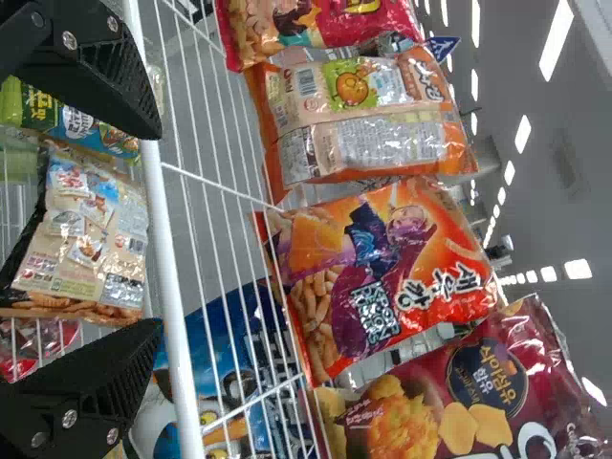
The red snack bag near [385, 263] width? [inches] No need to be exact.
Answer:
8
